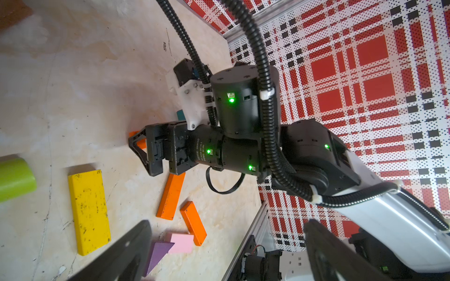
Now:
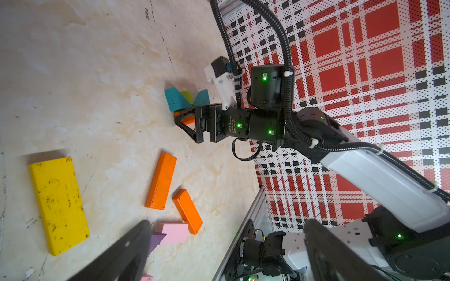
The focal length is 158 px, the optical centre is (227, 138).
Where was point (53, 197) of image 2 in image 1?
[86, 204]
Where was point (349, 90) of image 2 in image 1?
[346, 112]
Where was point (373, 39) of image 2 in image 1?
[365, 66]
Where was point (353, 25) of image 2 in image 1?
[346, 54]
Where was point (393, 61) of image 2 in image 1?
[384, 86]
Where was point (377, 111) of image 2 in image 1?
[373, 131]
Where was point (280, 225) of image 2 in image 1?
[282, 242]
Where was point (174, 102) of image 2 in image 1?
hidden
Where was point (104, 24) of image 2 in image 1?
[131, 58]
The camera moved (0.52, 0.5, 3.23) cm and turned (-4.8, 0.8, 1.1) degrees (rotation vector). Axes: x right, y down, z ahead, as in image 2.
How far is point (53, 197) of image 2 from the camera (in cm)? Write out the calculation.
In image 1: (86, 204)
Lens distortion: small, but non-square pixels can throw off triangulation
Estimated depth ≈ 15.9 cm
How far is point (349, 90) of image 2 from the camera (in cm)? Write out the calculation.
In image 1: (346, 112)
Lens distortion: small
With the camera's turn undone = (346, 112) rotated by (4.8, -0.8, -1.1) degrees = (344, 96)
Disparity in y = 96 − 90 = 6 px, too small to triangulate
Estimated depth ≈ 52.3 cm
